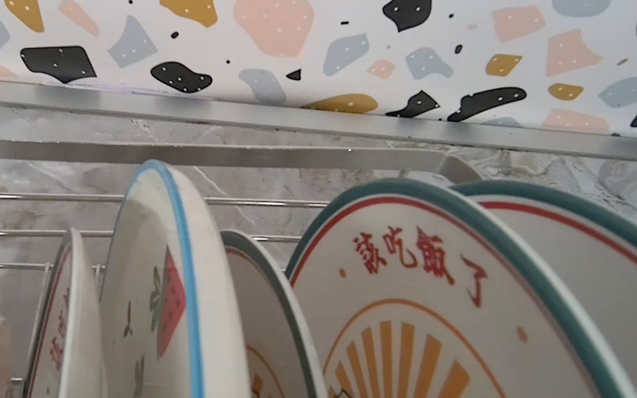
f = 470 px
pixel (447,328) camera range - 15 cm.
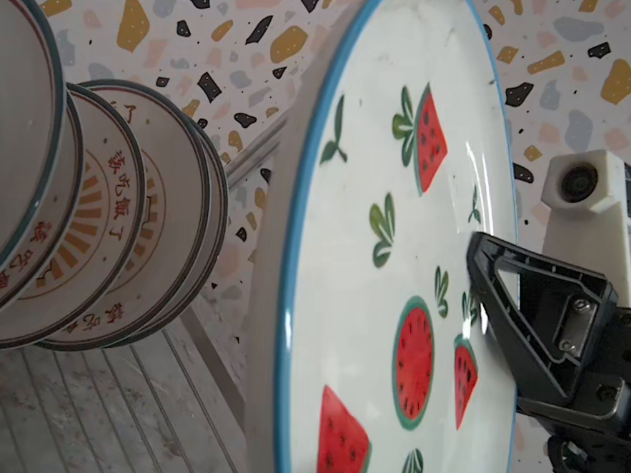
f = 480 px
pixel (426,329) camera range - 17 cm.
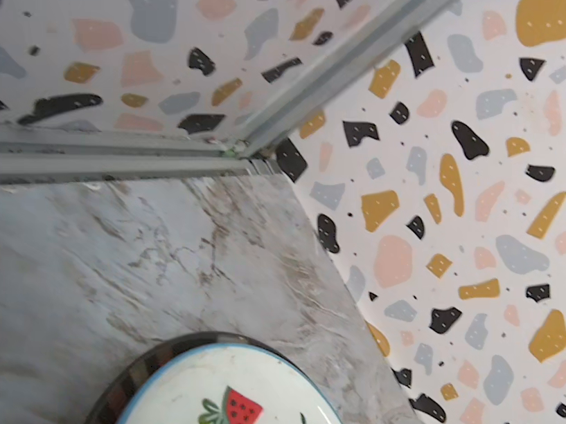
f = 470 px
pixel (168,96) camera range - 48 cm.
